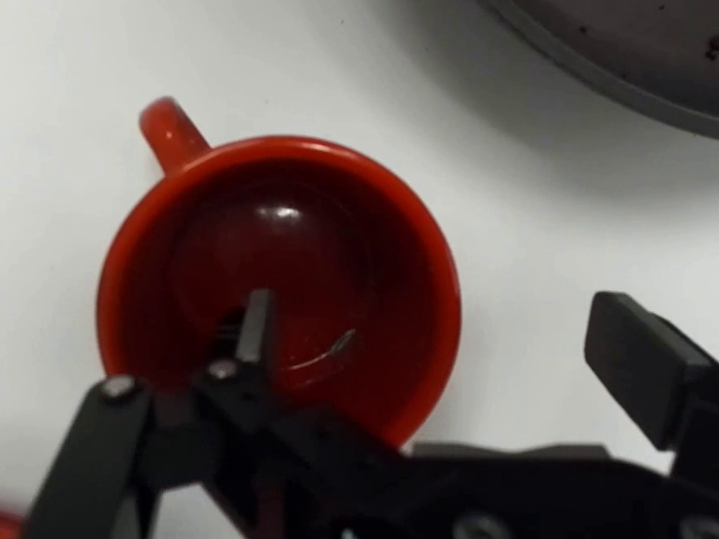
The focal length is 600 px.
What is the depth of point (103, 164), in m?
0.22
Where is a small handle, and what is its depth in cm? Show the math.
Pixel: (171, 133)
Opposite edges: (148, 145), (190, 121)
Size in pixels = √((190 - 148)² + (145 - 121)²) = 48 px
True size ≈ 1.4 cm
Depth = focal length × true size / size in pixels = 600 × 1.4 / 48 = 17.5 cm
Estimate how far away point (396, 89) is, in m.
0.22
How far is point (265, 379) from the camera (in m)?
0.12
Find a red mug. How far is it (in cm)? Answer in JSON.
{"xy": [286, 253], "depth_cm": 21.2}
